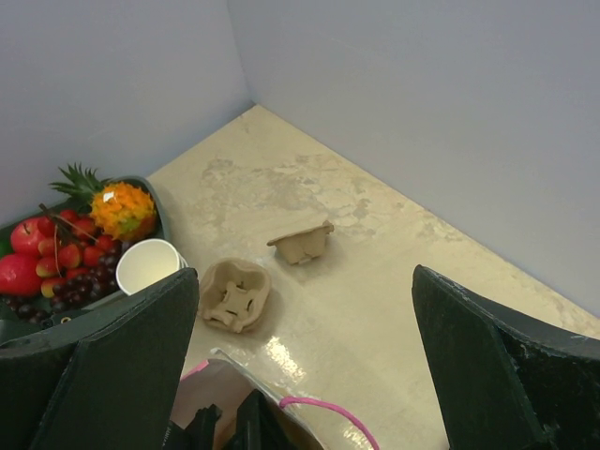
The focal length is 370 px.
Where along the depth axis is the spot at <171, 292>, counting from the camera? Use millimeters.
119
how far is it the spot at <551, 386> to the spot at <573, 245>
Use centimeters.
53.3
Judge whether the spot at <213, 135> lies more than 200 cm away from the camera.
No
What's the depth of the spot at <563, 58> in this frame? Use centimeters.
37.1
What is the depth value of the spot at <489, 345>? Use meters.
0.085
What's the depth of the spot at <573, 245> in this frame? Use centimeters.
49.3
